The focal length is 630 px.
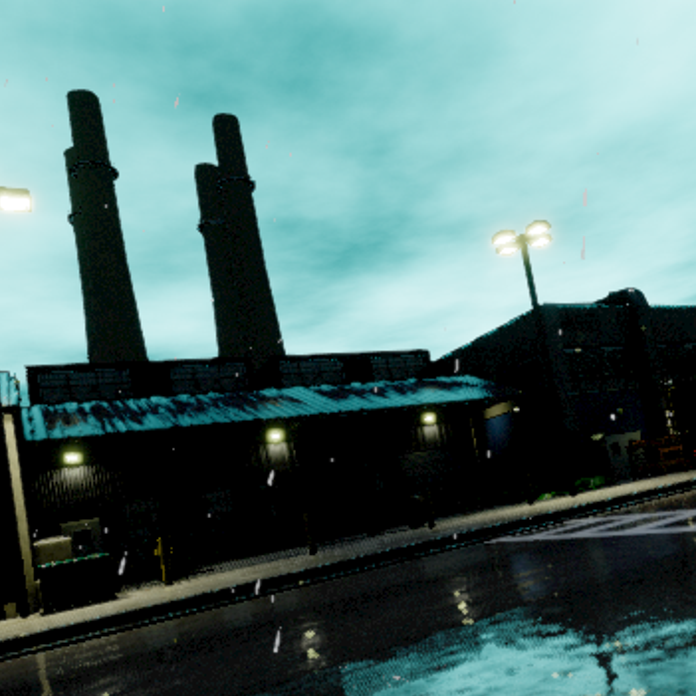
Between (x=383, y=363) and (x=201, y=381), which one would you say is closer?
(x=201, y=381)

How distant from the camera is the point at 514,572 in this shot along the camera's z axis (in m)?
8.38

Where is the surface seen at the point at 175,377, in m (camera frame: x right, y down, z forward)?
(-8.93, 1.96, 36.02)

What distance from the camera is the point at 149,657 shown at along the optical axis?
758 cm

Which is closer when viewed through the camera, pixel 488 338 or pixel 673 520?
pixel 673 520

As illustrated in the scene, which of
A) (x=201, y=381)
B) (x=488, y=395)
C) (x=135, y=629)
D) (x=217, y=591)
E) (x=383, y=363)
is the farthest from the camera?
(x=383, y=363)

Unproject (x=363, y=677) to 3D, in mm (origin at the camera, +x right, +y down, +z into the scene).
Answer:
(128, 2576, 4642)

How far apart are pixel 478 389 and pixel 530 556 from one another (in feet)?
83.9

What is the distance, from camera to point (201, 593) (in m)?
11.6

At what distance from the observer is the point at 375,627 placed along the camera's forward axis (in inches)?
256

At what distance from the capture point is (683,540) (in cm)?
812

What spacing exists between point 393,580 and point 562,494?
770 inches

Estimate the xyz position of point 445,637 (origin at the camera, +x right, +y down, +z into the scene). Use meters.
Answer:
(0.89, 2.64, 5.37)

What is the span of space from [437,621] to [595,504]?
448 inches

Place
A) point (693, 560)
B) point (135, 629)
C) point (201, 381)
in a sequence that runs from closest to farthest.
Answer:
1. point (693, 560)
2. point (135, 629)
3. point (201, 381)

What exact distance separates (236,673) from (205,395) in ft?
90.7

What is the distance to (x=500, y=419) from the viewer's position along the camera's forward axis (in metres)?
37.6

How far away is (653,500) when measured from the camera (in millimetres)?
16075

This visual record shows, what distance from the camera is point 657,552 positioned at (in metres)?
7.57

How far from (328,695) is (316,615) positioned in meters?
3.91

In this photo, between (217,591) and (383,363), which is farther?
(383,363)

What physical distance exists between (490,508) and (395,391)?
861 cm

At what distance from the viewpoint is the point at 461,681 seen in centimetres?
401
